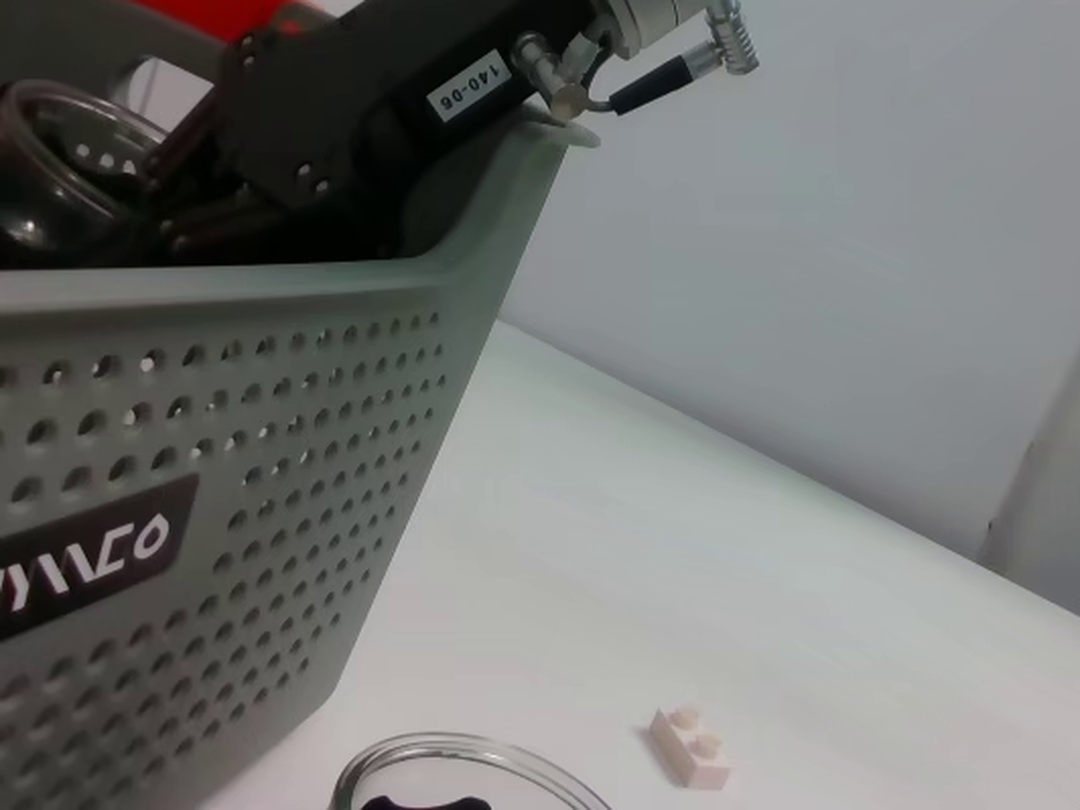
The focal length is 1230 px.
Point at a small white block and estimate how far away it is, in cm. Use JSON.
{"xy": [687, 748], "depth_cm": 42.7}
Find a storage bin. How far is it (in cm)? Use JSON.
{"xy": [226, 506], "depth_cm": 24.9}
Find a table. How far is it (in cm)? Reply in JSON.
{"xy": [873, 646], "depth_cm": 60.4}
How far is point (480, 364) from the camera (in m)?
0.788
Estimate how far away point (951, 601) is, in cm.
71.1
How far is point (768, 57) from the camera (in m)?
0.846
